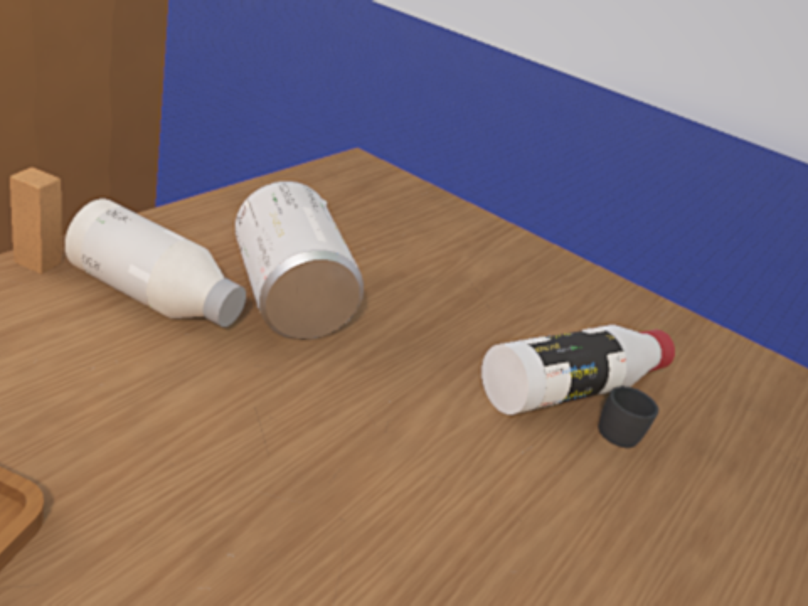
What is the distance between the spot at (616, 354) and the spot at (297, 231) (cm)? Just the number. 23.6
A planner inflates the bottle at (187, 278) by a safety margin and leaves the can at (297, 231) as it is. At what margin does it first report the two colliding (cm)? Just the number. 0.7
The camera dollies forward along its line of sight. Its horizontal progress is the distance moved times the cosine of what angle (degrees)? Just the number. 31
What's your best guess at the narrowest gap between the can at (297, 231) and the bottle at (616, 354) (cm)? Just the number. 9.4
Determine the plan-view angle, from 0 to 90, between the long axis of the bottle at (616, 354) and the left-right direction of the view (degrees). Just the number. 31
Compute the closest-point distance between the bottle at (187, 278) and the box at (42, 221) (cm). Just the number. 1.5
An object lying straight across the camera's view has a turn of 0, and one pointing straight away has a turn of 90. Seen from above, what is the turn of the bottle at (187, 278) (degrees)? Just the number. 27
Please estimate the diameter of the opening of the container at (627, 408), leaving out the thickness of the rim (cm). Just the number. 2.8
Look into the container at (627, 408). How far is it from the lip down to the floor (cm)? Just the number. 2.4
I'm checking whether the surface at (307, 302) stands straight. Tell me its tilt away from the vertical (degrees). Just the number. 0
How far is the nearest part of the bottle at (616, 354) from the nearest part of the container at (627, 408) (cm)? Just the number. 0.9
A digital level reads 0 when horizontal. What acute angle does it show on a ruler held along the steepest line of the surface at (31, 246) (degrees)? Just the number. 90
